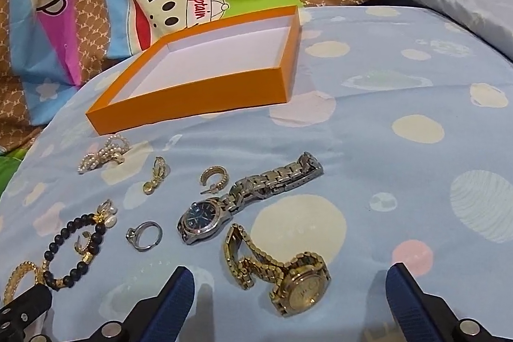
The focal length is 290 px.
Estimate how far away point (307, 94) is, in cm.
21.8
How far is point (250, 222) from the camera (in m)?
0.149
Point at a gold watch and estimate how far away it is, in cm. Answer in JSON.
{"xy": [301, 282], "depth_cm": 10.8}
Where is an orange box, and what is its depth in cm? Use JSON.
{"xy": [223, 64], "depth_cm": 29.4}
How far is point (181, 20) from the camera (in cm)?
44.3
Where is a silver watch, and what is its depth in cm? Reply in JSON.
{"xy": [208, 215], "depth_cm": 15.0}
